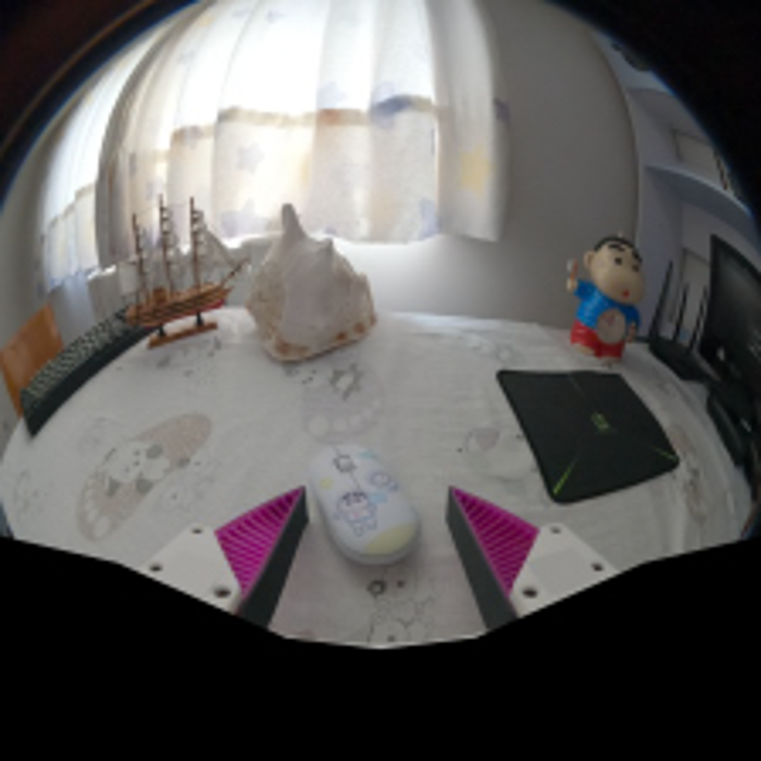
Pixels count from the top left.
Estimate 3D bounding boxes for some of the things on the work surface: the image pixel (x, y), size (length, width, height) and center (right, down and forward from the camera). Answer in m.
- white computer mouse: [365, 507]; [0.101, 0.054, 0.027]; [-0.015, 0.084, 0.194] m

